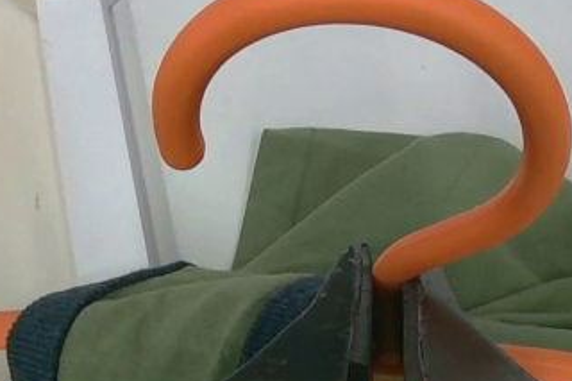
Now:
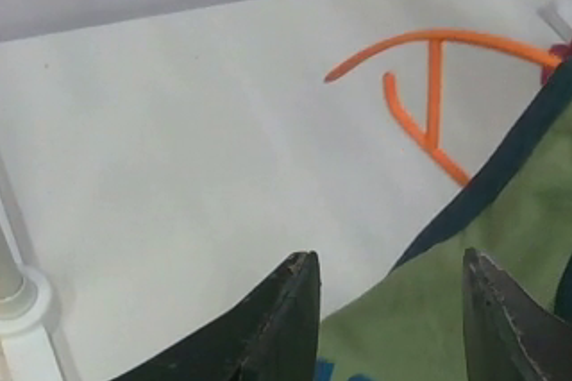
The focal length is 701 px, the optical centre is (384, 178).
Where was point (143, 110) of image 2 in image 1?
out of view
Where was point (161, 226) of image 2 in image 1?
out of view
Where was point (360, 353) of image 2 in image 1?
moved
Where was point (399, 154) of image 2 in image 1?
out of view
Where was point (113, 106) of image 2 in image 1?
out of view
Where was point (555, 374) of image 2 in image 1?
on the gripper
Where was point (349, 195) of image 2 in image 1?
out of view
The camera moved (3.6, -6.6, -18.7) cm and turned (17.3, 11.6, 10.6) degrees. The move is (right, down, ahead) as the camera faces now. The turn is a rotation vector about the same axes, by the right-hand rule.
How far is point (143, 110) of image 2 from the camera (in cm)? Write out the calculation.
In image 1: out of view, so can't triangulate
Estimated depth ≈ 65.2 cm
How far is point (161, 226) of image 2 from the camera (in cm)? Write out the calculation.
In image 1: out of view, so can't triangulate
Estimated depth ≈ 57.7 cm
